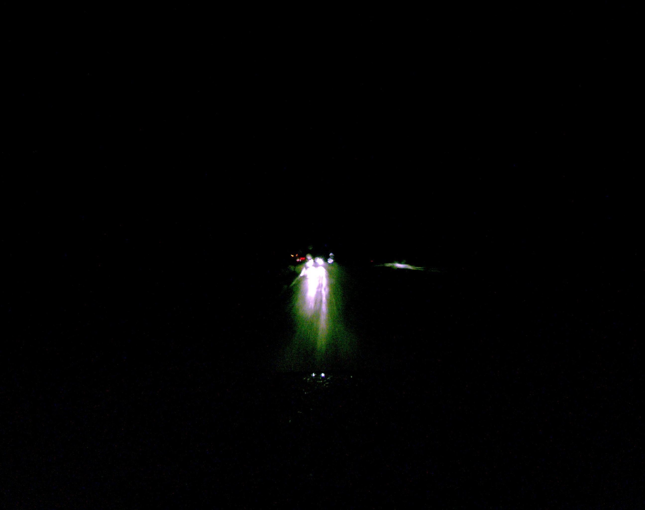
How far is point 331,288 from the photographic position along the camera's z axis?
1136cm

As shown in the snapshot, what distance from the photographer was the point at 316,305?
7.69 metres

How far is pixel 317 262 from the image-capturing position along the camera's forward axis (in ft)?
121

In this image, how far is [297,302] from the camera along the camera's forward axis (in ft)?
27.0

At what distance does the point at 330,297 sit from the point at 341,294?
709 millimetres

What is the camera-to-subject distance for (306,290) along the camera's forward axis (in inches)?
433

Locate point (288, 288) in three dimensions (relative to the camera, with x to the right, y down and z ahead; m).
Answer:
(-1.76, 1.51, 11.14)

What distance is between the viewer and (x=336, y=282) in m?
13.8

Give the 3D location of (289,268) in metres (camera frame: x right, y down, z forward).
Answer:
(-3.49, 1.10, 22.81)

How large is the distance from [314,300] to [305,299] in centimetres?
43

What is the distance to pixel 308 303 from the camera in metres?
7.98

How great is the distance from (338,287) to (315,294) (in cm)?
209

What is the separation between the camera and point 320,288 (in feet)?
37.7

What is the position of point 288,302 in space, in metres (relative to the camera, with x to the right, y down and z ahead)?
(-1.31, 1.65, 8.27)

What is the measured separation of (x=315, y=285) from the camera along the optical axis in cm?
1288
